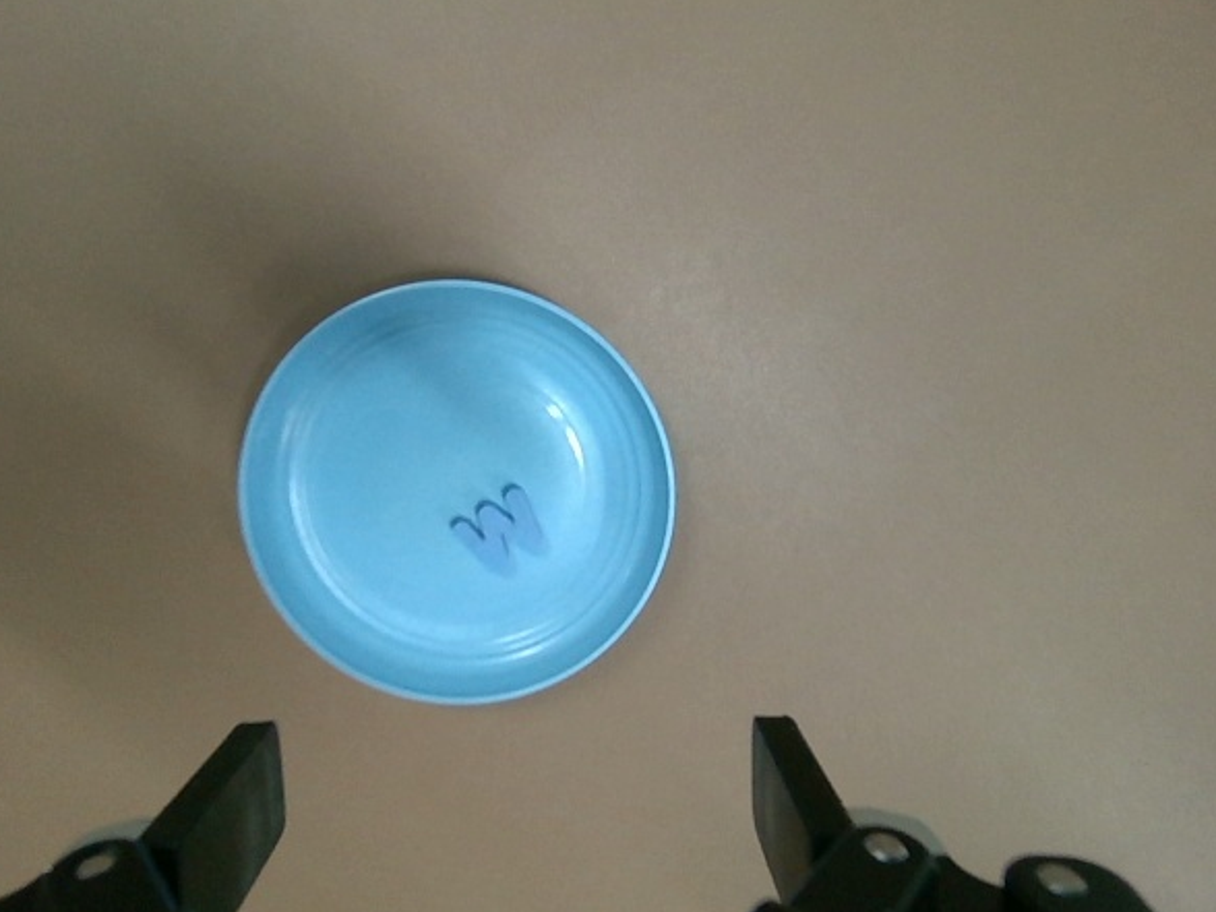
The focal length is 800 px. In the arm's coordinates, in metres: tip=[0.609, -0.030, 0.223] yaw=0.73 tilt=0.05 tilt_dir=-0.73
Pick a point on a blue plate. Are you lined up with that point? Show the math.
Blue plate: pixel (331, 559)
Spot straight below the gripper: (541, 487)
Error right in the image ≈ -0.100 m
Error up in the image ≈ -0.032 m
Image right, in the arm's axes = (cos(yaw), sin(yaw)) = (cos(0.73), sin(0.73)) = (0.745, 0.667)
Image up, in the arm's axes = (-sin(yaw), cos(yaw)) = (-0.667, 0.745)
Move = error right × image right + error up × image up = -0.100 × (0.745, 0.667) + (-0.032) × (-0.667, 0.745) = (-0.053, -0.091) m
New position = tip + move = (0.609, -0.030) + (-0.053, -0.091) = (0.556, -0.121) m
Distance to move = √((-0.053)² + (-0.091)²) = 0.105 m
Lined up (within 0.02 m)? 0.105 ≥ 0.02, so no
